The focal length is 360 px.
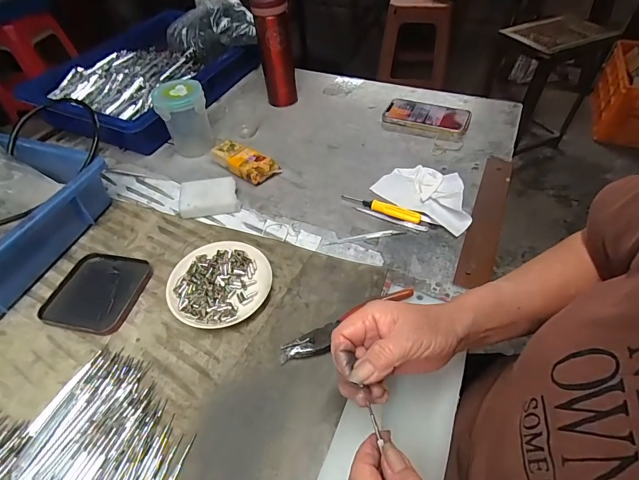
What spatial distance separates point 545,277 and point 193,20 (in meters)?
0.758

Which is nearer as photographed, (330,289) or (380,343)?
(380,343)

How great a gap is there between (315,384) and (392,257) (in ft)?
0.600

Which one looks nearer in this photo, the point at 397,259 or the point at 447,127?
the point at 397,259

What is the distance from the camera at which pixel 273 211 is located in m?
0.526

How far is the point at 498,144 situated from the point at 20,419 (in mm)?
699

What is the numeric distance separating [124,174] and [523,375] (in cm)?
59.9

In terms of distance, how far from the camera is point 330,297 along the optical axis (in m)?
0.423

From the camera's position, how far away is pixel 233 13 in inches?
27.41

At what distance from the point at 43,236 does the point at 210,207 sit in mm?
201

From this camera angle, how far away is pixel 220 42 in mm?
707

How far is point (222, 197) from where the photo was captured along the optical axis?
1.695 feet

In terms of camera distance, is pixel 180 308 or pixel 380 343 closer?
pixel 380 343

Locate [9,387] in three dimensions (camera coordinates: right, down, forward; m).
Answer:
(-0.317, 0.150, 0.370)

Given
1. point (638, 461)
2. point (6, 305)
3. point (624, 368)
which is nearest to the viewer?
point (638, 461)

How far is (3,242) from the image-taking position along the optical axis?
0.398 m

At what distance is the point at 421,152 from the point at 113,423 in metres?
0.533

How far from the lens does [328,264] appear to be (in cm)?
45.2

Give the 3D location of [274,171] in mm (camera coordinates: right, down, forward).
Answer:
(-70, -106, 567)

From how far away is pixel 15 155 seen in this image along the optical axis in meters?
0.521

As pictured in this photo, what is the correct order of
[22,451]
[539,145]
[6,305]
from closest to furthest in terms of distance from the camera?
[22,451] < [6,305] < [539,145]

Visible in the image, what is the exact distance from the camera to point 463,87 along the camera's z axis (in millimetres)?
1990

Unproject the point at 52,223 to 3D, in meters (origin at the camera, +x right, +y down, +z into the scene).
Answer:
(-0.332, -0.021, 0.450)
